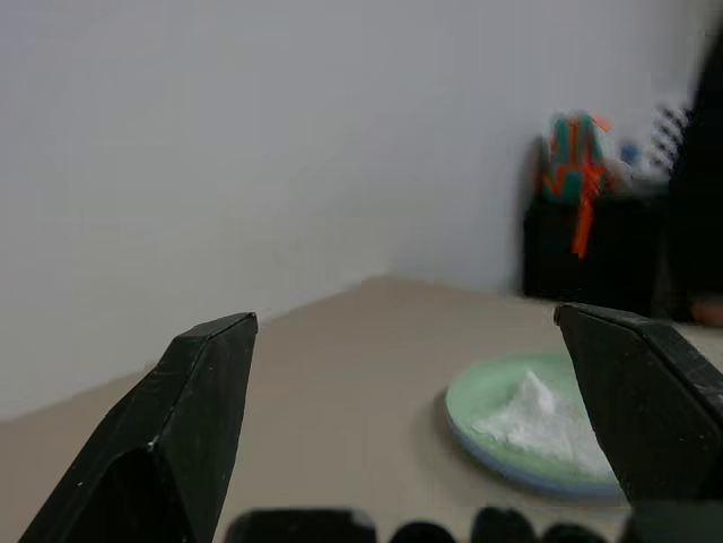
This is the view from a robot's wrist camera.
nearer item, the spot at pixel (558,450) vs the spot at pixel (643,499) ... The spot at pixel (643,499)
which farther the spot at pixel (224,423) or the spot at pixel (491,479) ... The spot at pixel (491,479)
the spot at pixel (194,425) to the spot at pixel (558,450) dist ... 33.5 cm
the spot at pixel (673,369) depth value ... 6.7 cm
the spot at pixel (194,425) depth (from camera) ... 6.8 cm
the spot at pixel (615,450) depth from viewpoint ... 8.1 cm
